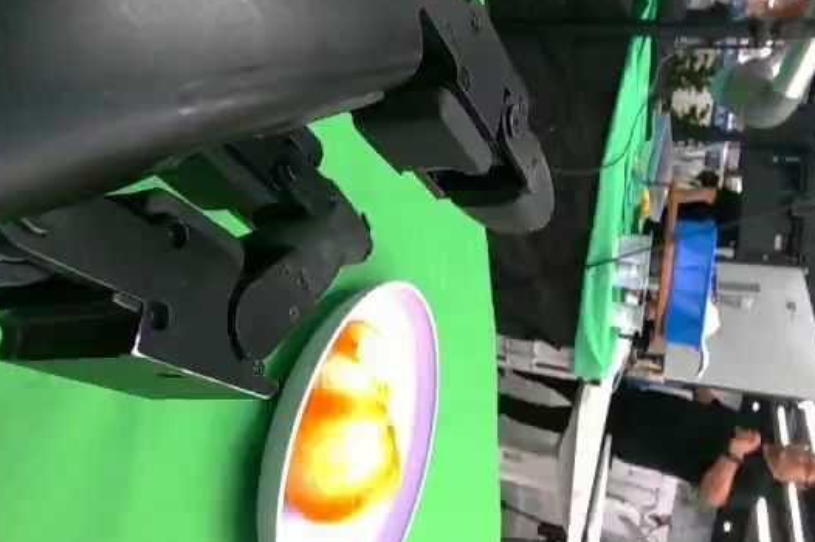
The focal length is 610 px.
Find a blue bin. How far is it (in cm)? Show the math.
Pixel: (696, 240)
Edges: (683, 344), (699, 221)
Size in the image = √((699 − 683)² + (344 − 221)²) = 124 px
True size ≈ 24.8 cm
Depth = focal length × true size / size in the image = 610 × 24.8 / 124 = 122.0 cm
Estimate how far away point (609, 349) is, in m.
1.199
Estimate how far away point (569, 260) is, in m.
1.106
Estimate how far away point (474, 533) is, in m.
0.697
